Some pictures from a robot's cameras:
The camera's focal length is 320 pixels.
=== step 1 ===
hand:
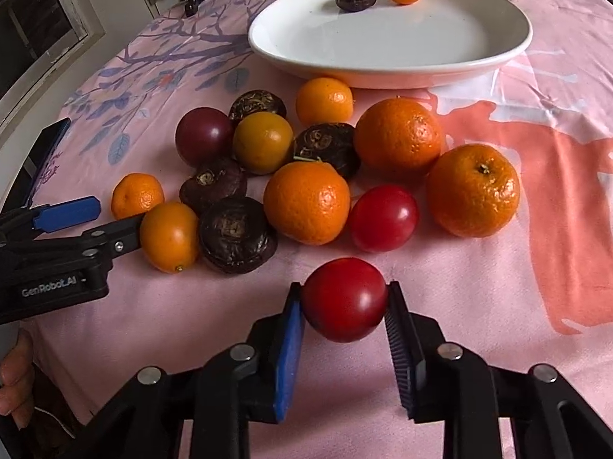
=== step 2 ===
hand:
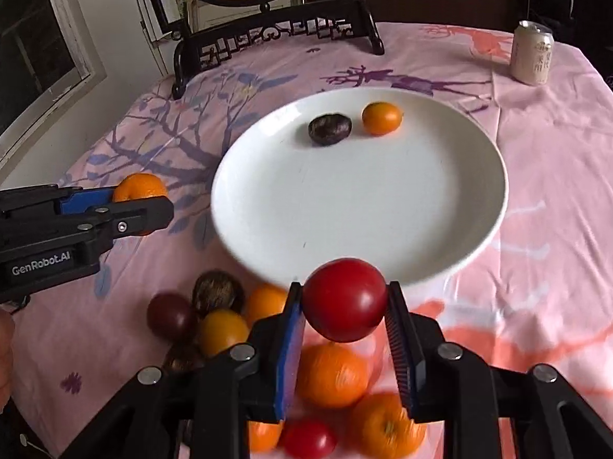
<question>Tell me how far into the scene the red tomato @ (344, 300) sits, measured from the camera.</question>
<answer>Around 104 mm</answer>
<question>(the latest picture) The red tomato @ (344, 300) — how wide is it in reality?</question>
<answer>Around 30 mm</answer>
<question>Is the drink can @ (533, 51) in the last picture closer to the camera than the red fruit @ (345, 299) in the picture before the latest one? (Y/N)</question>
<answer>N</answer>
